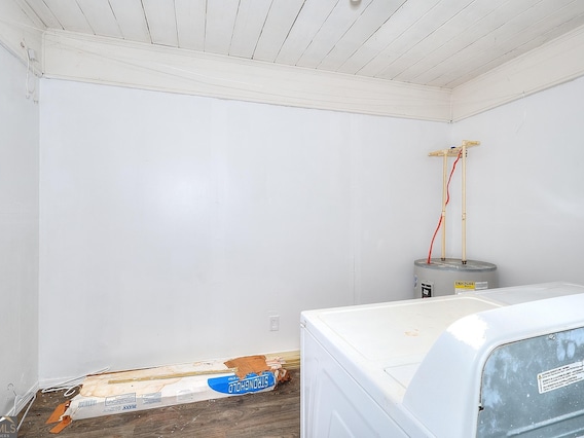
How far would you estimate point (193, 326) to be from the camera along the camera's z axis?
6.51 feet

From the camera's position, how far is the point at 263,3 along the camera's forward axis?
1.51m

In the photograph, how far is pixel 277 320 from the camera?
7.08 feet

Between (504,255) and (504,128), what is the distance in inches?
37.6

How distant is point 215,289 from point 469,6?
7.48 feet

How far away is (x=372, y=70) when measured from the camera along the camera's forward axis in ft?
7.40

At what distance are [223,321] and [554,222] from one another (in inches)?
90.4

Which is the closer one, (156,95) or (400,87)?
(156,95)

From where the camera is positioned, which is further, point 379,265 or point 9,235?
point 379,265

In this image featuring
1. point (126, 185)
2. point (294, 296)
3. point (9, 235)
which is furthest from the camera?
point (294, 296)

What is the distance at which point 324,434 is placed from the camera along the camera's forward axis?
865 mm

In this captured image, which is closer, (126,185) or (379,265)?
(126,185)

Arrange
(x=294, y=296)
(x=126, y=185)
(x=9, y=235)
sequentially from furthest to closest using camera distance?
1. (x=294, y=296)
2. (x=126, y=185)
3. (x=9, y=235)

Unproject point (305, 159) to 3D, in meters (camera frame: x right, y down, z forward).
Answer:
(0.10, -0.47, 2.24)

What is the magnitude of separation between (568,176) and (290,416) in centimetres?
221

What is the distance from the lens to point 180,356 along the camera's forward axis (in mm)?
1965

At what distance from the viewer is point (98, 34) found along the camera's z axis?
1745 mm

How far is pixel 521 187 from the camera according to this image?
207 cm

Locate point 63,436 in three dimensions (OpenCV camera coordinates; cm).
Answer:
(-118, 112, 140)

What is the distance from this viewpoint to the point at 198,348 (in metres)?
2.00

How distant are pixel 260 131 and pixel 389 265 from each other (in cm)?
155

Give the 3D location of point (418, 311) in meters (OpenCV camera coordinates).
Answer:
(0.48, 0.35, 1.09)

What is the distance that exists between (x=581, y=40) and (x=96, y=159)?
306 cm
